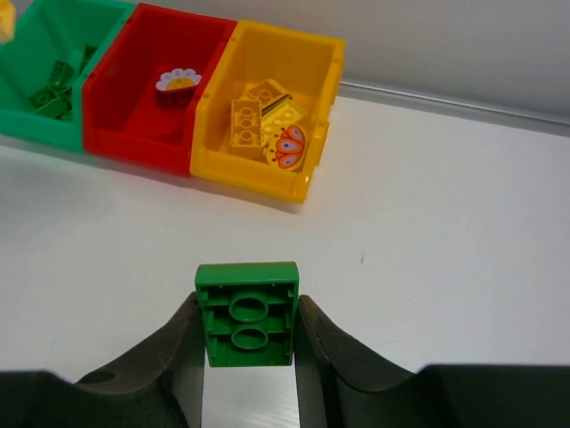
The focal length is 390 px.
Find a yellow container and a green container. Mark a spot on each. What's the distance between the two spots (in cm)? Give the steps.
Yellow container: pixel (305, 62), depth ≈ 44.0 cm
Green container: pixel (55, 29), depth ≈ 47.7 cm
Gap across the image ≈ 30.8 cm
Depth gap = 47.7 - 44.0 = 3.7 cm
Straight-line distance = sqrt(gap across the image^2 + depth gap^2) = sqrt(30.8^2 + 3.7^2) = 31.0 cm
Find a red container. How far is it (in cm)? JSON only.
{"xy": [133, 124], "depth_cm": 46.1}
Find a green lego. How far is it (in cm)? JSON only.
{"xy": [247, 301], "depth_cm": 13.3}
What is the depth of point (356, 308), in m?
0.362
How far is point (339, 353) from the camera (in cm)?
8.7
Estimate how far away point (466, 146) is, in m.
0.448
